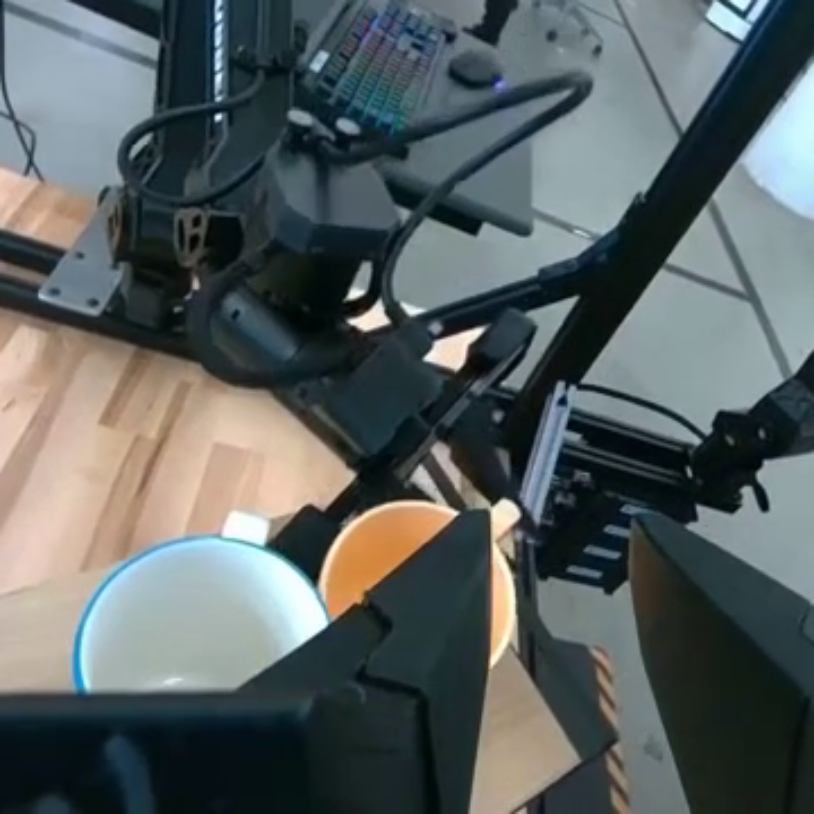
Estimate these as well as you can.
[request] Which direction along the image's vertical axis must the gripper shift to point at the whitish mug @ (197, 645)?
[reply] Looks like down.
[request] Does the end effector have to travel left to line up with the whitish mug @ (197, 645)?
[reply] yes
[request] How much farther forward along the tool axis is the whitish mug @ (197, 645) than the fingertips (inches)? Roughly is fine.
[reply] Approximately 6 inches.
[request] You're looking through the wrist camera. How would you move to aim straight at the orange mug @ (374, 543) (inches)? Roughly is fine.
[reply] 3 inches to the left and 4 inches down in the end effector's frame.
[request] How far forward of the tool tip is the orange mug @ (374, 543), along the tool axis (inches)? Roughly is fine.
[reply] Roughly 8 inches.
